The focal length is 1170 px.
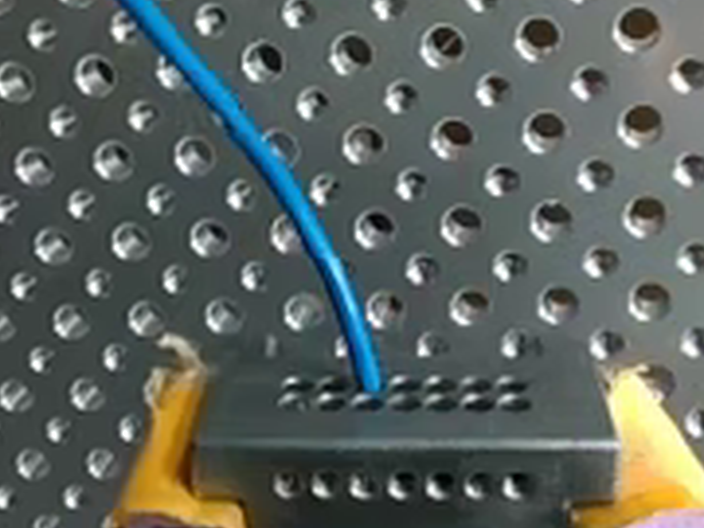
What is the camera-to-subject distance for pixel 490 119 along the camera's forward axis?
252 mm

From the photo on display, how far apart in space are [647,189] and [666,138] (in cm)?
1.2

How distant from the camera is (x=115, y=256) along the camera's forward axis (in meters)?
0.284

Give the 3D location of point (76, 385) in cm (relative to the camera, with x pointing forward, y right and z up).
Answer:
(30.1, -7.0, -3.1)

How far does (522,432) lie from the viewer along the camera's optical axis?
0.121m

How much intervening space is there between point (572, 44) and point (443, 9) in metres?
0.028

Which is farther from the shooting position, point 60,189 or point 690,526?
point 60,189

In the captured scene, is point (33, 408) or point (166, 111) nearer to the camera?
point (166, 111)

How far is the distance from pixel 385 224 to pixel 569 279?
45mm

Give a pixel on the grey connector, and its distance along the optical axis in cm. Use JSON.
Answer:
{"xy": [412, 412], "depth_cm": 12.6}

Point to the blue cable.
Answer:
(174, 52)

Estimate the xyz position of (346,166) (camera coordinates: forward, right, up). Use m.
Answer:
(0.263, -0.001, 0.022)

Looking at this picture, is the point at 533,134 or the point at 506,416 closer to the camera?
the point at 506,416

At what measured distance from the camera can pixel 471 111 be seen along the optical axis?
9.91 inches

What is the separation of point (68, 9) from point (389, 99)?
0.244 ft

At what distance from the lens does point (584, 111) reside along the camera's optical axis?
0.246 metres

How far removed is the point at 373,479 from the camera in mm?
122

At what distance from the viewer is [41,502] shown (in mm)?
317

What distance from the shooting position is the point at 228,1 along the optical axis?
0.836 feet
